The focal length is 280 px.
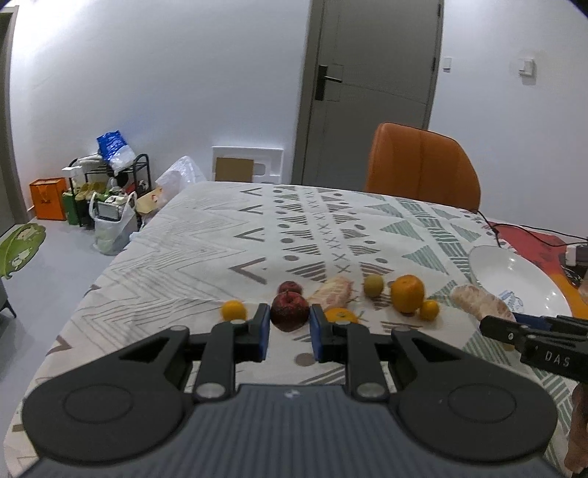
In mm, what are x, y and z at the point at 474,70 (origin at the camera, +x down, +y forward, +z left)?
(-963, 1013, -1002)

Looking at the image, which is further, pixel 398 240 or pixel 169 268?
pixel 398 240

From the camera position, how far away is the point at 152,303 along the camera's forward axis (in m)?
0.252

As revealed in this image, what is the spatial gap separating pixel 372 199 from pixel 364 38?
1418 millimetres

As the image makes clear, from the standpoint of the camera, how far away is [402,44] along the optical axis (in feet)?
4.259

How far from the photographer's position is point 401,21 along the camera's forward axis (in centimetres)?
121.0

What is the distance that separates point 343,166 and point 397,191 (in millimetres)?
1015

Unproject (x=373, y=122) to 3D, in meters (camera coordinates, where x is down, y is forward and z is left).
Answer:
(-0.796, 1.586, -0.525)

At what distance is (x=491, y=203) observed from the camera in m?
1.049

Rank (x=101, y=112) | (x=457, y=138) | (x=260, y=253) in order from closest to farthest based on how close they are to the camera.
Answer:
(x=260, y=253) → (x=457, y=138) → (x=101, y=112)

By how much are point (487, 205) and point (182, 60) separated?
1905 mm

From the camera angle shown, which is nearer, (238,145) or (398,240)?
(398,240)

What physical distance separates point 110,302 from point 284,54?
1642 millimetres

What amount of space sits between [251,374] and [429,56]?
79.10 inches

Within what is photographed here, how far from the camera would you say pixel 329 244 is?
378mm

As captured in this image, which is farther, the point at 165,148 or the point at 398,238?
the point at 165,148

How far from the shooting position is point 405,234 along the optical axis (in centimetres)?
43.5

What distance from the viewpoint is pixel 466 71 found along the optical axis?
1.088 metres

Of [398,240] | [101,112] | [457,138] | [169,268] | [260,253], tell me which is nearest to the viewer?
[169,268]

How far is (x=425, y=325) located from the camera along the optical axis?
0.266 m

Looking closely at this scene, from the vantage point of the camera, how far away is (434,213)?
54.3 cm

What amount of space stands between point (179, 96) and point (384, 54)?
4.334 ft

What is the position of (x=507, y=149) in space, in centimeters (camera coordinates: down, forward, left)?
(-43.9, 89.7, -98.3)
